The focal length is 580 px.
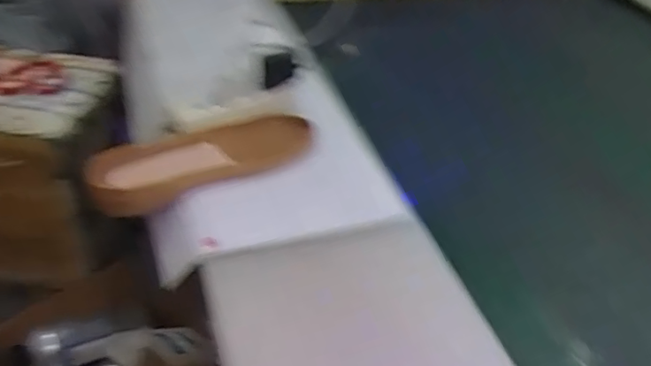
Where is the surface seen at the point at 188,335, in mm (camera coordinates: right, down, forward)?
(-274, 306, 1174)

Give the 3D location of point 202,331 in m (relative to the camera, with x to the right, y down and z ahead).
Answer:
(-0.248, 0.300, 1.176)

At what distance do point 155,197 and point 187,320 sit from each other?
61.7 cm

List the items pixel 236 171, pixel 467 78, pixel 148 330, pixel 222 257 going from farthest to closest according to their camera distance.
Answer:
pixel 467 78 → pixel 148 330 → pixel 236 171 → pixel 222 257

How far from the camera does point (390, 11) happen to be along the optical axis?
1306 mm

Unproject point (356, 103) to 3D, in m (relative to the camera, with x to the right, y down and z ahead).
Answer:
(0.068, -0.175, 1.295)

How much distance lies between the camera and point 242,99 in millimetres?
756

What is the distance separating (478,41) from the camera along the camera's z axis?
1.235 metres

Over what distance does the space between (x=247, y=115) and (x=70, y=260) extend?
1.725 feet

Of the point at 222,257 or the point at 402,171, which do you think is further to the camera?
the point at 402,171

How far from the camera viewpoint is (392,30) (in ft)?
4.152

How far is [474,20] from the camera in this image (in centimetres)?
124.3

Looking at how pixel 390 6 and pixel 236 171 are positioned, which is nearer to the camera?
pixel 236 171

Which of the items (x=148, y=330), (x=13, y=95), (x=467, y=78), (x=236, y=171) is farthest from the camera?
(x=467, y=78)

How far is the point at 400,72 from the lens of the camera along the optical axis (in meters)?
1.264

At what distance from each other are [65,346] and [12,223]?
23.3 cm

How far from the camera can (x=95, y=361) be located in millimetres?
1099

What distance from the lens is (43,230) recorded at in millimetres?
1018

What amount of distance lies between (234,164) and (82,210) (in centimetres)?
44.4

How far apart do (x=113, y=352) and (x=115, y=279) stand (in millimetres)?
137

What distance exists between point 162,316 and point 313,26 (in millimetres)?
730

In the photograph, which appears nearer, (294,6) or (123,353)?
(123,353)

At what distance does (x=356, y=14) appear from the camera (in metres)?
1.365
